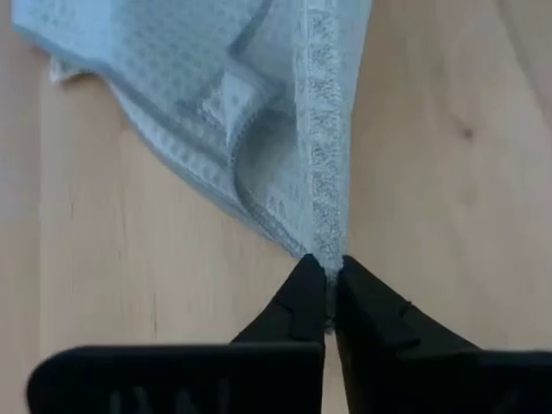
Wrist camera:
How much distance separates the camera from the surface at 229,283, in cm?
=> 16.3 centimetres
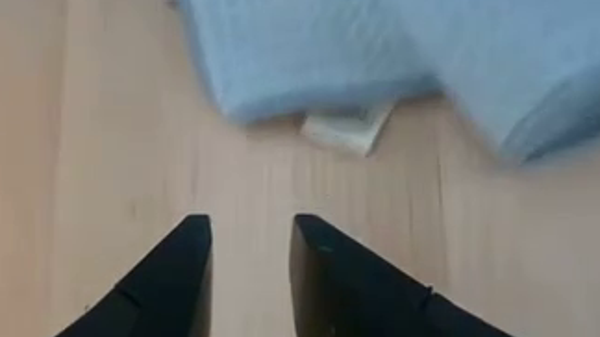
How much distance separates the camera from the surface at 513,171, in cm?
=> 20.3 centimetres
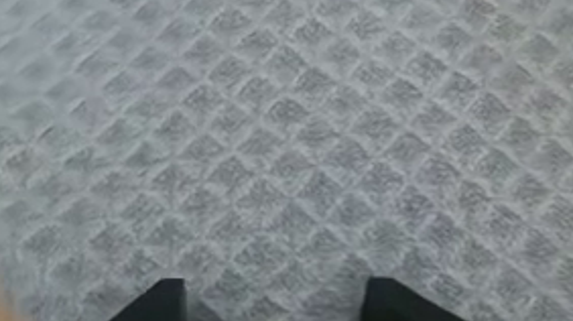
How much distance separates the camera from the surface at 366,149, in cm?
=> 11.8 centimetres
